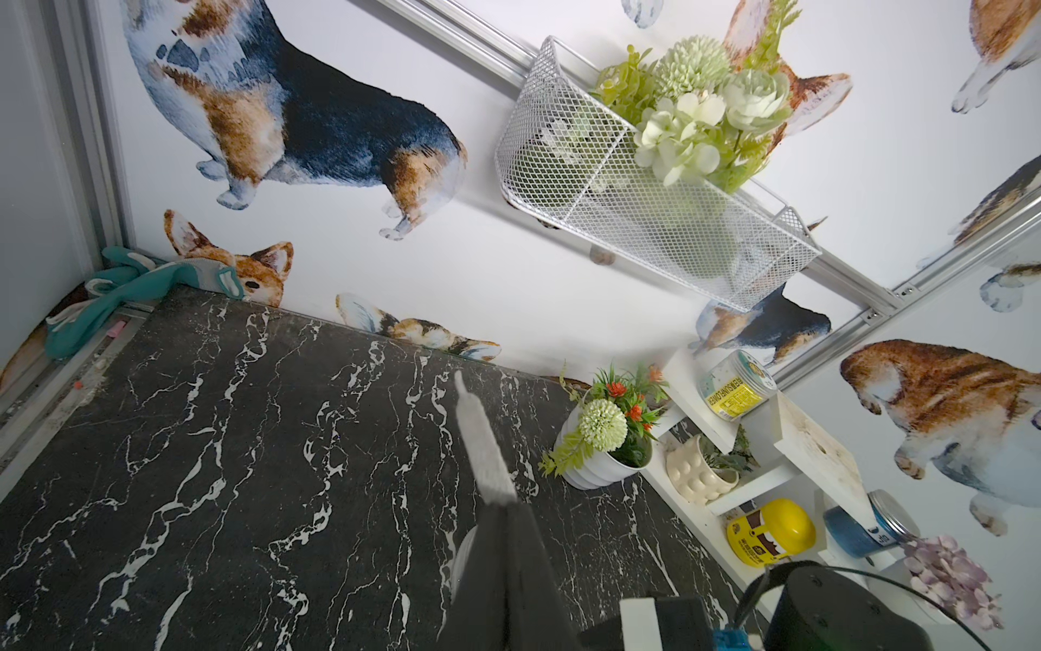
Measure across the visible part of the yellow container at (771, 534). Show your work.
True size ≈ 13.1 cm
Opposite edges: (734, 552), (808, 515)
Apparent size = √((808 − 734)² + (552 − 515)²) = 83 px
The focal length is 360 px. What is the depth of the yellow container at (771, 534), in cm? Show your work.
Depth = focal length × true size / apparent size = 360 × 13.1 / 83 = 56.8 cm
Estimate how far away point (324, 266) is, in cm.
51.9
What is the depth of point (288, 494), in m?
0.396
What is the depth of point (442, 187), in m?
0.470
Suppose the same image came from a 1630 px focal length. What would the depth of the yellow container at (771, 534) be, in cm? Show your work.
Depth = focal length × true size / apparent size = 1630 × 13.1 / 83 = 257.3 cm
